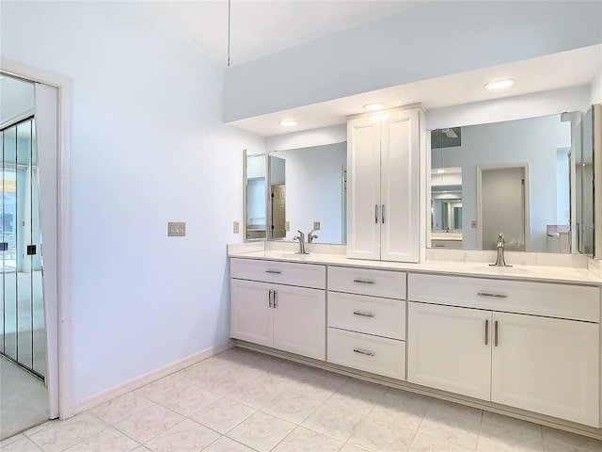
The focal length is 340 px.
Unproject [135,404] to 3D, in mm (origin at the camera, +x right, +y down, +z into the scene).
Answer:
(-1034, 1117, 2145)

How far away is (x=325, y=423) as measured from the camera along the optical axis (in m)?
1.94

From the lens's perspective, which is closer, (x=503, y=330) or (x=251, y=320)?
(x=503, y=330)

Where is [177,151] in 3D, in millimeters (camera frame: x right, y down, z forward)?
(-953, -576, 2637)

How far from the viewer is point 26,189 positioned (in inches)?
98.1

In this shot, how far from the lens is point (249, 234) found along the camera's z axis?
335 cm

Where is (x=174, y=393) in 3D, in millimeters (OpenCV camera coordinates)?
(-843, 1113, 2281)

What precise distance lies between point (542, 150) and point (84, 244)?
3012mm

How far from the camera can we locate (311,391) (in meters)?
2.31

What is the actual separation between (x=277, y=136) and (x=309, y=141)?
1.34ft

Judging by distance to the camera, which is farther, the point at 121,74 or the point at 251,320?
the point at 251,320

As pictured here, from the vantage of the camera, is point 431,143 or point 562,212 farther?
point 431,143

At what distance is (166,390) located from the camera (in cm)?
232

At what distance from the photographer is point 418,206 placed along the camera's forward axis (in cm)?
252

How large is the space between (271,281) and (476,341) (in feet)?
4.99

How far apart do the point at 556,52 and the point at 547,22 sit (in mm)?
170

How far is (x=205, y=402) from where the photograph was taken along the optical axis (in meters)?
2.16

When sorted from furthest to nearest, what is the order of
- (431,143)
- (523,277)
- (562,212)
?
(431,143) > (562,212) > (523,277)

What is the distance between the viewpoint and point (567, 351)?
178cm

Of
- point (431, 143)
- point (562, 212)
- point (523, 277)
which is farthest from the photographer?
point (431, 143)

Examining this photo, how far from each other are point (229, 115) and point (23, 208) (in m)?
1.73

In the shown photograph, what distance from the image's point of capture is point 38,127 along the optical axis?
1912 mm

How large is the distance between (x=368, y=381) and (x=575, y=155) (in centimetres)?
202
